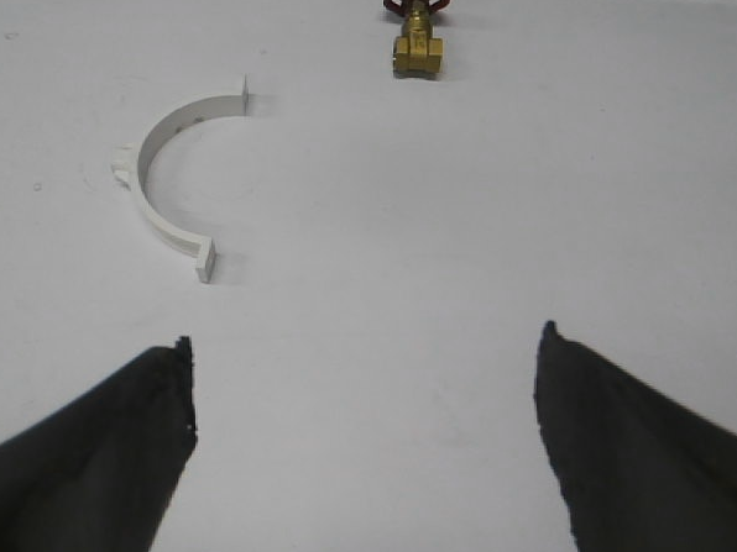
i need the depth for the point at (x=85, y=341)
Tell me briefly.
Roughly 343 millimetres.
What's the distance from my viewpoint to the point at (x=299, y=101)? Tell me briefly.
Estimated at 432 millimetres.
Guess how far the point at (x=325, y=193) is from the lens. Answer in a sentence.
Its depth is about 400 millimetres.
